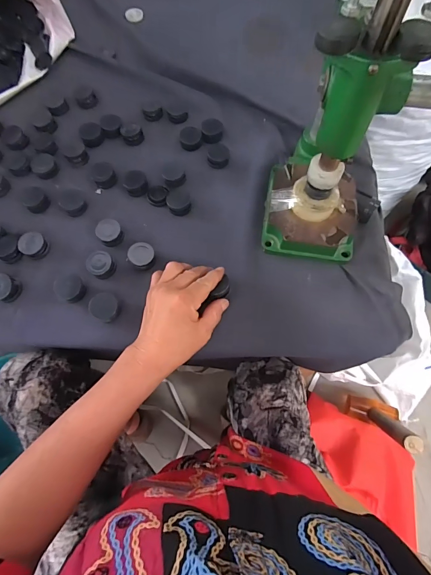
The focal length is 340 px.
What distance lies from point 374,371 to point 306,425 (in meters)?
0.34

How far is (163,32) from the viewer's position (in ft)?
2.16

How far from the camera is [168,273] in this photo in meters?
0.39

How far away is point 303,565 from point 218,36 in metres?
0.82

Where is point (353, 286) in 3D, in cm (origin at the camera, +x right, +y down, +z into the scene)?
(17.3, -0.2, 42.6)

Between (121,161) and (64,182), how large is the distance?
0.297ft

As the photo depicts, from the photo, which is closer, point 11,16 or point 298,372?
point 298,372

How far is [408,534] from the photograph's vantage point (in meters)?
0.65

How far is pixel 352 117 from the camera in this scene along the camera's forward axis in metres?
0.32

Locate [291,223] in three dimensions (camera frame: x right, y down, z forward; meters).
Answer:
(0.097, -0.082, 0.433)

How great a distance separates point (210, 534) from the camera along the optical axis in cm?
24.9

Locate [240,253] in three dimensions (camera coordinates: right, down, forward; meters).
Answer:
(0.033, -0.045, 0.451)

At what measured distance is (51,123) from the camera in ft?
1.78

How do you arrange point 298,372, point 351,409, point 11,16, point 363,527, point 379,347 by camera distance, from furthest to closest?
1. point 351,409
2. point 11,16
3. point 298,372
4. point 379,347
5. point 363,527

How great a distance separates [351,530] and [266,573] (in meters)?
0.08

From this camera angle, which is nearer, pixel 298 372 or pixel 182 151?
pixel 298 372

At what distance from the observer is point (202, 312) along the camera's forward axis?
382 millimetres

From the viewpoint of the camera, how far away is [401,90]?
0.995 feet

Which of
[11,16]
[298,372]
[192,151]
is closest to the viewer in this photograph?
[298,372]

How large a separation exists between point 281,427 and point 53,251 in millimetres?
371

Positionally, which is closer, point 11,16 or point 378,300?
point 378,300

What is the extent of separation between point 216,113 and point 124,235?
266mm

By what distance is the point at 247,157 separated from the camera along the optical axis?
0.51 meters
